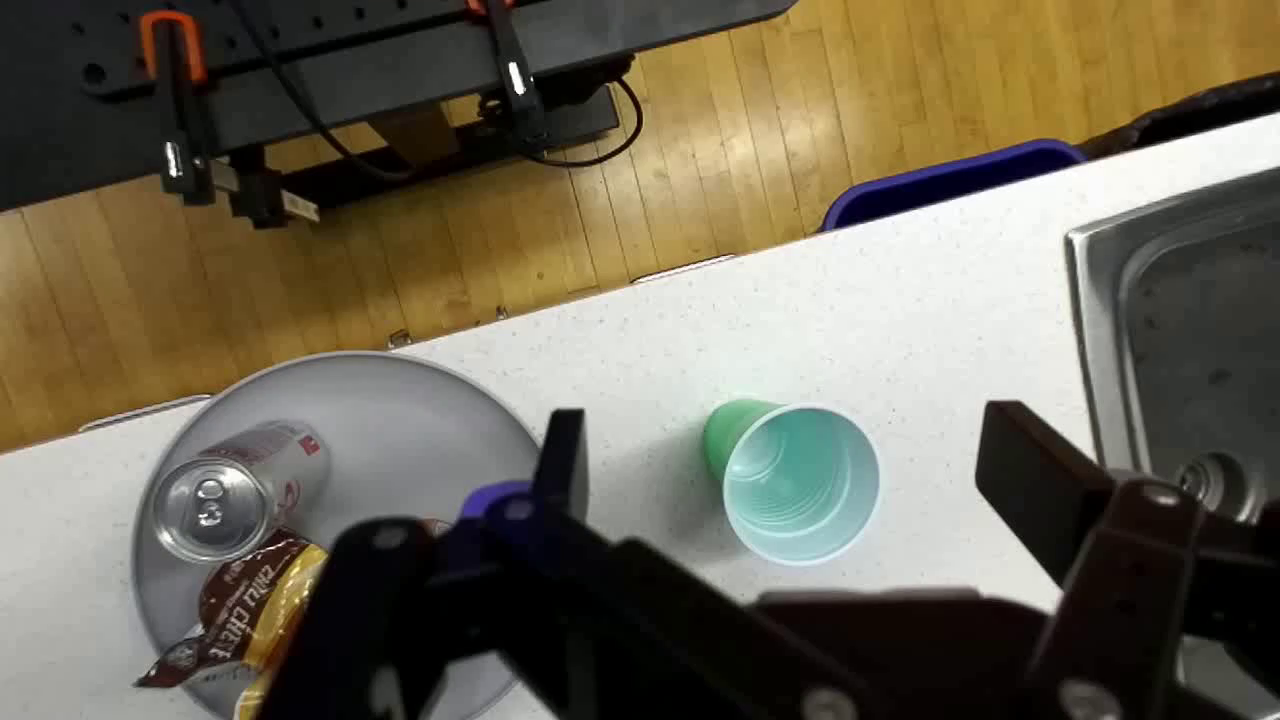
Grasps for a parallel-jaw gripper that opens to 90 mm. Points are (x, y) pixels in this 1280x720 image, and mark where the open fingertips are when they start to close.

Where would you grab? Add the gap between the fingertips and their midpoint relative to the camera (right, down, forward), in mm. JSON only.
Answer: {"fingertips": [[190, 436], [286, 547]], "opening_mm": 77, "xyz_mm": [-216, 75, 387]}

